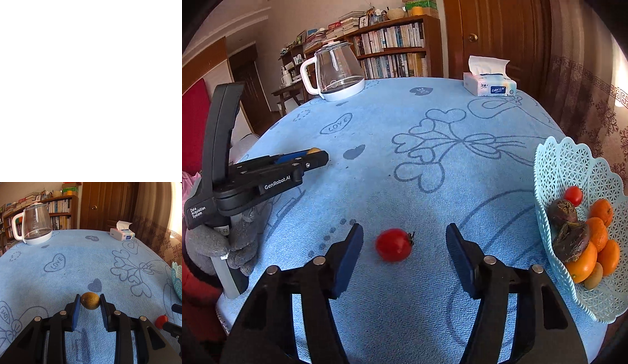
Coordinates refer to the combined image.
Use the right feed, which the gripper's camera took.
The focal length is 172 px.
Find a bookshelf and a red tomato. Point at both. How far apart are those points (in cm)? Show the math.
Bookshelf: pixel (394, 48), depth ≈ 104.9 cm
Red tomato: pixel (394, 245), depth ≈ 12.3 cm
Offset across the image ≈ 111.6 cm
Depth offset = 104.9 - 12.3 = 92.6 cm
Distance = √(offset across the image² + depth offset²) = √(111.6² + 92.6²) = 145.0 cm
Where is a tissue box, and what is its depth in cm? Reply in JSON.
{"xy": [490, 84], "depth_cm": 32.8}
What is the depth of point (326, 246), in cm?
14.5
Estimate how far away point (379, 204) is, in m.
0.177
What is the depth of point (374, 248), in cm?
14.3
